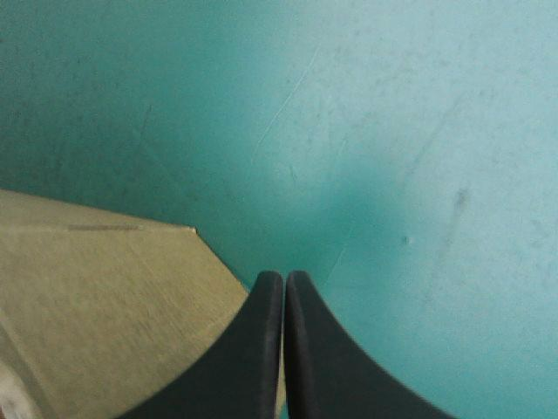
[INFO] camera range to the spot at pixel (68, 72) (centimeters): 28.1
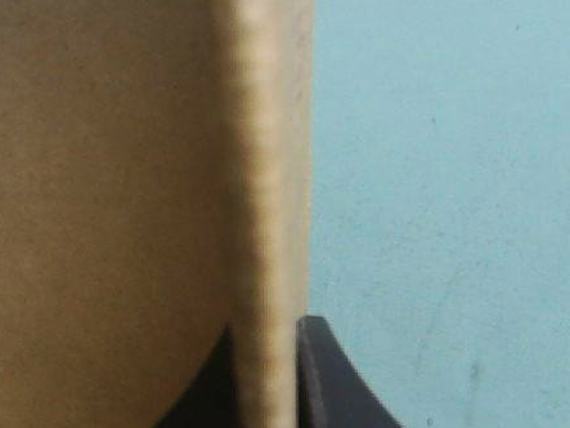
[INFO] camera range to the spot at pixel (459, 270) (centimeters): 36.7
